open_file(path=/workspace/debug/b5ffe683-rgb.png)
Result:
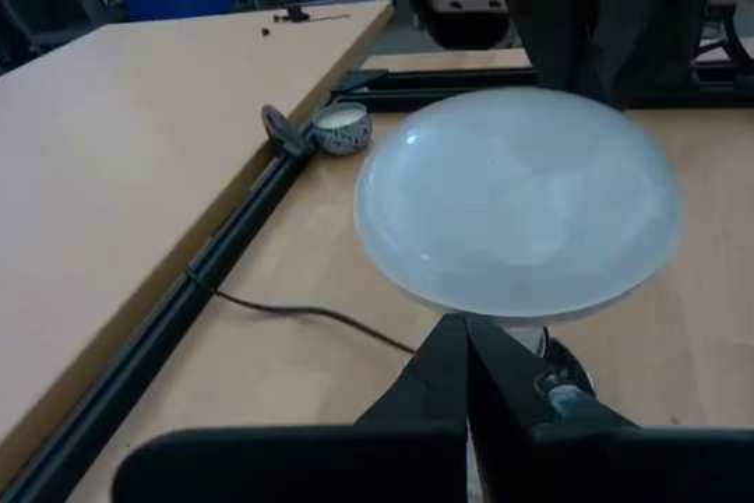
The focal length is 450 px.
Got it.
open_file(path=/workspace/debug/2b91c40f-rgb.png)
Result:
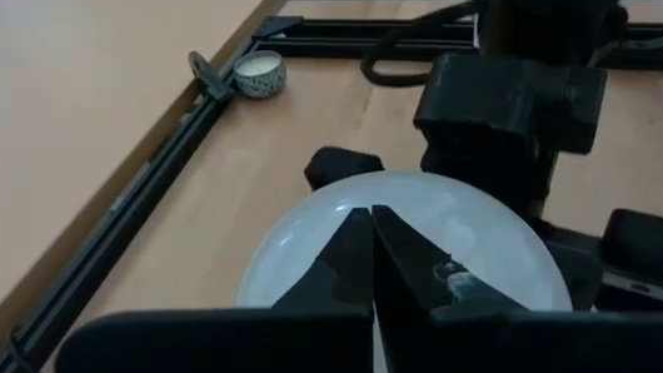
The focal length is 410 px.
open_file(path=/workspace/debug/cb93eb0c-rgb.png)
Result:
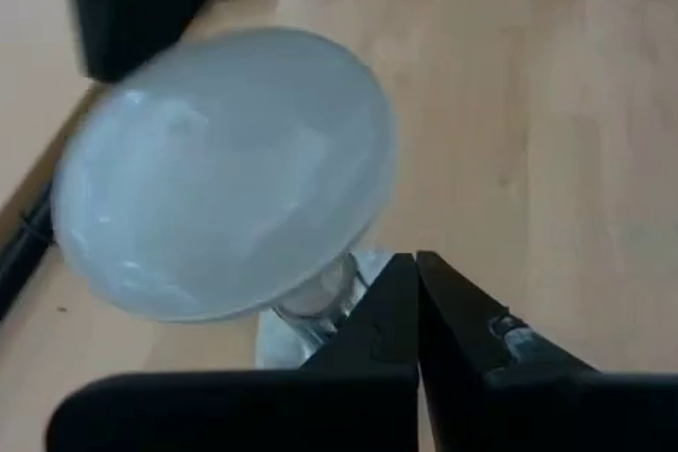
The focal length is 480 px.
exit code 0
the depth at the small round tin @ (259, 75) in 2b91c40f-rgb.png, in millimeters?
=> 416 millimetres.
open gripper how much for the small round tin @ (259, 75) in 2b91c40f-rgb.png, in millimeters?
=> 55 millimetres.
